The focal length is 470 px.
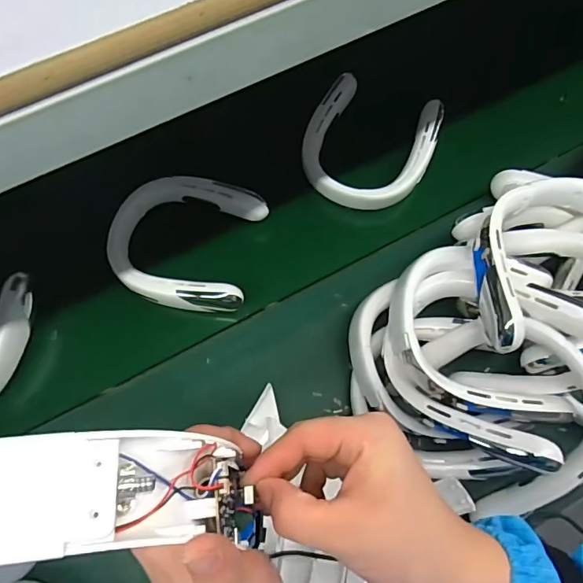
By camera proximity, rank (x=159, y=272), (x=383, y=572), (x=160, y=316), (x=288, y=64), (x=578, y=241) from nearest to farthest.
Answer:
(x=383, y=572), (x=288, y=64), (x=578, y=241), (x=159, y=272), (x=160, y=316)

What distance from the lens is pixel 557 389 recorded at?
0.521 m

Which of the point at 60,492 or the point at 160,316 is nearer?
the point at 60,492

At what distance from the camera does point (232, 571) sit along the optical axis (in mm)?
183

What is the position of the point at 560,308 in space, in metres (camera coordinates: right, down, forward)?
(0.285, 0.018, 0.493)

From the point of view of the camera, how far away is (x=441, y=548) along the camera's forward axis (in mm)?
217

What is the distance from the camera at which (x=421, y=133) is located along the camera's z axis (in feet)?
2.267

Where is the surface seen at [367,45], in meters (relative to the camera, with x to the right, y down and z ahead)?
(0.118, -0.379, 0.718)

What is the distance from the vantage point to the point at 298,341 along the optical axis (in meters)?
0.635

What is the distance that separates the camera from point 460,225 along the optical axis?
2.009ft

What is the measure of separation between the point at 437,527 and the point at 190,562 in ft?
0.382

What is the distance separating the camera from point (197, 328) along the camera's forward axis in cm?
82.2

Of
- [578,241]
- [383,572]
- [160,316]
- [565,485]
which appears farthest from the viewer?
[160,316]

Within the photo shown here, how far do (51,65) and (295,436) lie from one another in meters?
0.205

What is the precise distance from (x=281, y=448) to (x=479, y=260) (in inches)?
14.33

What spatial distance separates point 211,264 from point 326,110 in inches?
11.67

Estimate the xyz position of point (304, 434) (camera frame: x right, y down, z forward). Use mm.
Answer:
(6, 72, 234)

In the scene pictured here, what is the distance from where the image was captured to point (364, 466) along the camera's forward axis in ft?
0.725

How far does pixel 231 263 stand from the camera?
0.749 meters

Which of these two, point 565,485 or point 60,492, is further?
point 565,485

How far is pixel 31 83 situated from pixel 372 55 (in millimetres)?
631

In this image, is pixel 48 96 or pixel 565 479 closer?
pixel 48 96

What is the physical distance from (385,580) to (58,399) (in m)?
0.677
